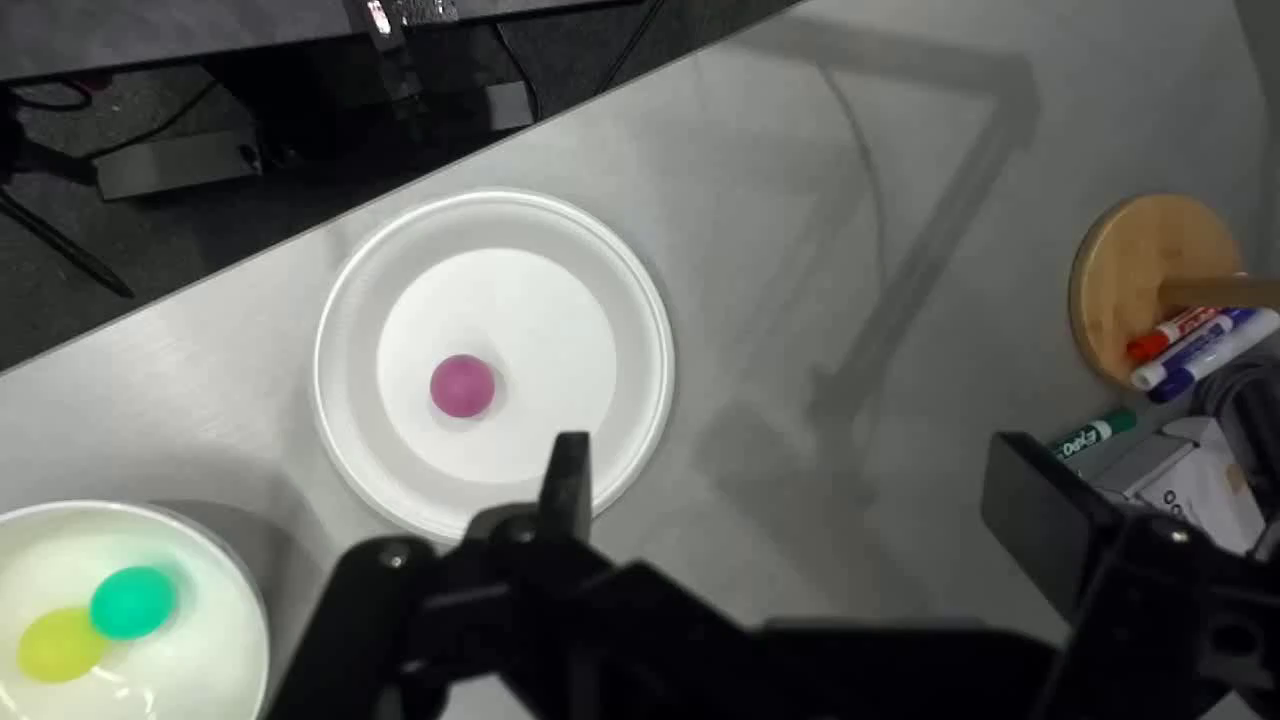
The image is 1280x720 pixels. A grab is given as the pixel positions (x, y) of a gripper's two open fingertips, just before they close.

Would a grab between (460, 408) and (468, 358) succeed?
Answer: No

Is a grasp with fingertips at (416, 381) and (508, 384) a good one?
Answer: Yes

